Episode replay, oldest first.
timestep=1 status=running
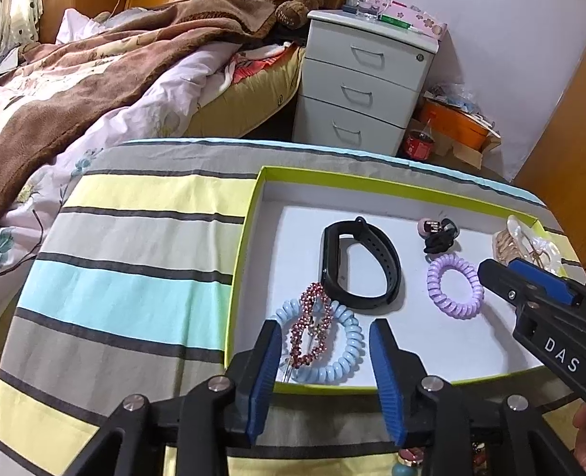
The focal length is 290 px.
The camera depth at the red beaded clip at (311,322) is 6 in.
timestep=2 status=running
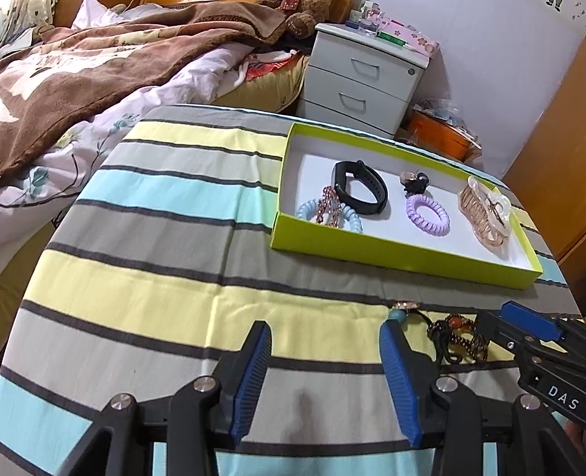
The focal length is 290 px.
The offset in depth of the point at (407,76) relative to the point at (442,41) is -7 in.
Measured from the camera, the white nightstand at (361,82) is 36 in away.
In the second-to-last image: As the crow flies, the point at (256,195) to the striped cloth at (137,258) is 4 in.
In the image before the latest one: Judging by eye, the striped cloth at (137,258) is 7 in from the camera.
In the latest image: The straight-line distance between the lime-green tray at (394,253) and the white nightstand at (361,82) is 36 in.
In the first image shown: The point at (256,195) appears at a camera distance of 8 in.
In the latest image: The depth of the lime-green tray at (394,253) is 8 in.
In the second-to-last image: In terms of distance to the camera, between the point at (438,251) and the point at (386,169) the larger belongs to the point at (386,169).
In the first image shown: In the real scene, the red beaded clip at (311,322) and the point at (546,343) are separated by 5 in, point to point.
